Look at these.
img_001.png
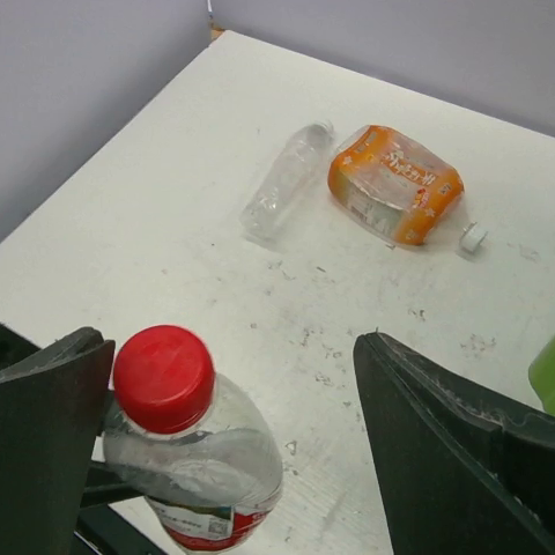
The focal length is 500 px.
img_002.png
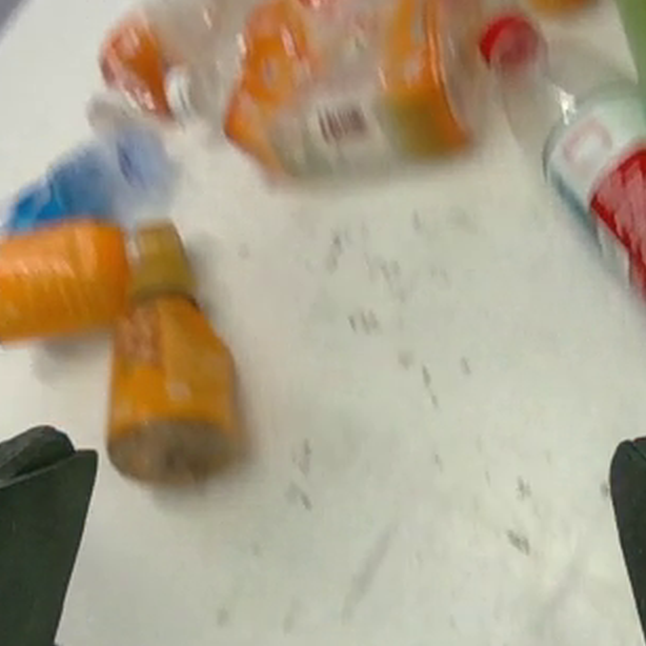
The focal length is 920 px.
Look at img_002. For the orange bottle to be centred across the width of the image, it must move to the right.
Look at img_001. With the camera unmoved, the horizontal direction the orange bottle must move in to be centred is left.
